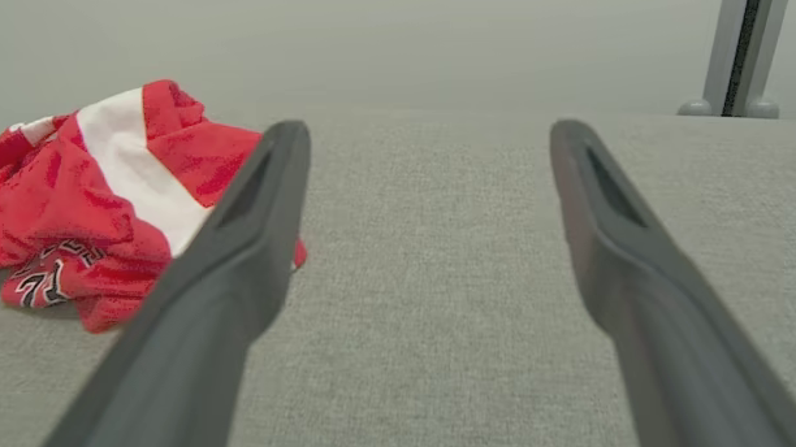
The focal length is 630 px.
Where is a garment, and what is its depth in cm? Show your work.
Location: (72, 205)
Edges: (2, 297), (145, 85)
Span in pixels = sqrt((145 - 2)**2 + (297 - 85)**2) = 256 px
Real span ~ 12.1 cm
Depth = focal length * real span / span in pixels = 630 * 12.1 / 256 = 29.8 cm
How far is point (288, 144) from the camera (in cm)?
9.5
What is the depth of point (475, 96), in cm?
81.9
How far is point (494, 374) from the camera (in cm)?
25.1
